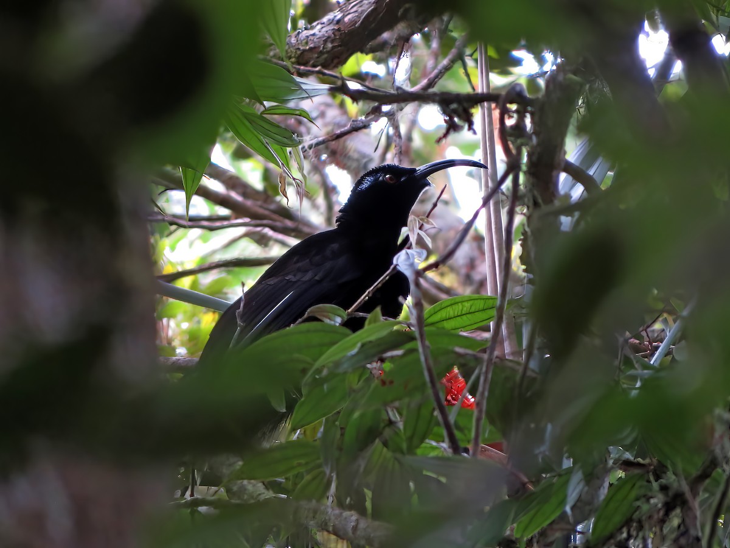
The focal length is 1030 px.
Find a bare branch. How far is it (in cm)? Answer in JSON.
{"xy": [497, 321], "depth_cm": 89.7}
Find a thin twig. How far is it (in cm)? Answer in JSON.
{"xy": [488, 182], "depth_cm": 120.9}
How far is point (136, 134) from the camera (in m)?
0.738
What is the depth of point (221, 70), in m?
0.731
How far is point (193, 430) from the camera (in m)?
0.734
